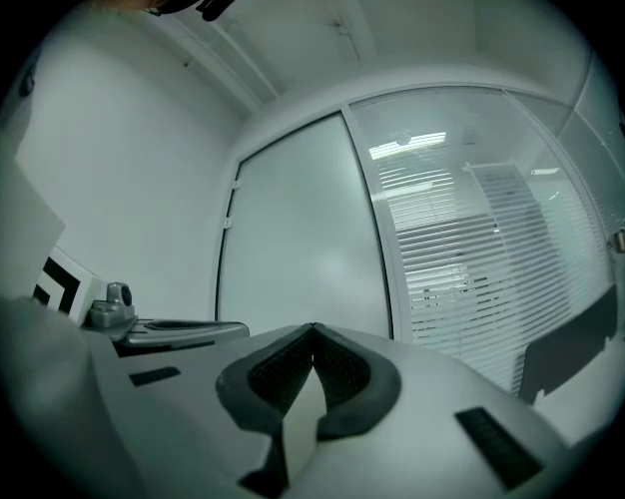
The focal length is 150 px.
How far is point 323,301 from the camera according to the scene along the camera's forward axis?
524 mm

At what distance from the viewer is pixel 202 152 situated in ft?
3.42

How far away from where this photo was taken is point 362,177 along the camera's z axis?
57.3cm

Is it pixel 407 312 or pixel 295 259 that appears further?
pixel 295 259

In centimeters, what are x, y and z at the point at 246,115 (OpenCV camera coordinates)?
(-88.7, -177.4, 150.6)

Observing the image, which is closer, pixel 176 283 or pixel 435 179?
pixel 435 179

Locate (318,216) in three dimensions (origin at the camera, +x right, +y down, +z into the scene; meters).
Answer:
(0.027, -0.141, 0.623)

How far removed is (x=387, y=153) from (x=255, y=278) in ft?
2.74

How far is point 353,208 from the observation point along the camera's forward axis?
22.10 inches

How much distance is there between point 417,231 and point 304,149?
0.76 metres

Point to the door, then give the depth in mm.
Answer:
(307, 233), 629 mm

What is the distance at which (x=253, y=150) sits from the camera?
105.7 centimetres

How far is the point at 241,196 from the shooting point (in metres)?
0.96

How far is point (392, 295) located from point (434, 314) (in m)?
0.14

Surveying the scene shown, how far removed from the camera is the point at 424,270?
1.307 ft

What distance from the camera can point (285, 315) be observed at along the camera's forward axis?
579 millimetres

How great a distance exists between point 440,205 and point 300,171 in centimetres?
66.7

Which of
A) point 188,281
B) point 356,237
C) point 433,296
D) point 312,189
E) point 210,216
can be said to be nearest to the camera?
point 433,296
